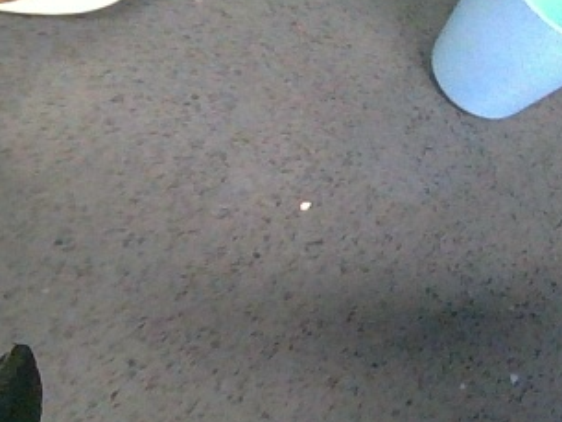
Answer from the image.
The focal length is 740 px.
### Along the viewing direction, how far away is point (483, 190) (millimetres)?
Approx. 364 mm

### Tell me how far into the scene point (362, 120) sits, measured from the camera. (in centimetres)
Approx. 35.9 cm

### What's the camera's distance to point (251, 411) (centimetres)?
Approx. 28.2 cm

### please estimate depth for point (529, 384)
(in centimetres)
Approx. 32.5 cm

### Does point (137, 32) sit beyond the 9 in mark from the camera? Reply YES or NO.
YES

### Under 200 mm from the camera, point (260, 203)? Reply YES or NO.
NO

